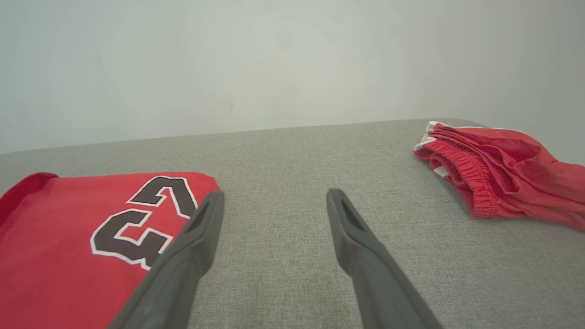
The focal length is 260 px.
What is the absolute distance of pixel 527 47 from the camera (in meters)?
0.573

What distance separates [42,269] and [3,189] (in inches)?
10.27

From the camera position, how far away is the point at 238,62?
0.578m

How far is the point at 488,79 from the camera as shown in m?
0.603

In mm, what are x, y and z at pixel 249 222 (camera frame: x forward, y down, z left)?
(238, 54, 41)

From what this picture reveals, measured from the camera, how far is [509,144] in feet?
0.759

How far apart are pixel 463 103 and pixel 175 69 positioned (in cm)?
66.5

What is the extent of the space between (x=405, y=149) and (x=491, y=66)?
1.376 ft

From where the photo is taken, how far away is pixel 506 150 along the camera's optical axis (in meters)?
0.233

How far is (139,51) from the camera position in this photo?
56.1 centimetres

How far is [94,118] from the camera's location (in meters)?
0.619

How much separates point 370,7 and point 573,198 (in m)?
0.477

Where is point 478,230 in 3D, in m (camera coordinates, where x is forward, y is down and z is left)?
(0.219, 0.057, -0.160)

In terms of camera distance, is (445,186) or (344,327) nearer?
(344,327)

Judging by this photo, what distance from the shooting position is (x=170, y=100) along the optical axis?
610 millimetres

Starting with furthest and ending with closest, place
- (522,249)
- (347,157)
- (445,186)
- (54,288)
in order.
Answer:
(347,157), (445,186), (522,249), (54,288)

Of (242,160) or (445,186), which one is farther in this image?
(242,160)

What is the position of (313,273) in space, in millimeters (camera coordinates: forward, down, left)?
(190, 83, -16)

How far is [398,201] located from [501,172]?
0.088 metres

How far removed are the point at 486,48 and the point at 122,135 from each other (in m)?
0.861

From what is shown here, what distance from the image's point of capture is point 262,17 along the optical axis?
544 millimetres

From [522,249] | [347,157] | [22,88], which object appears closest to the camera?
[522,249]

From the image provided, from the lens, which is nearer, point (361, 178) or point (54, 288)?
point (54, 288)
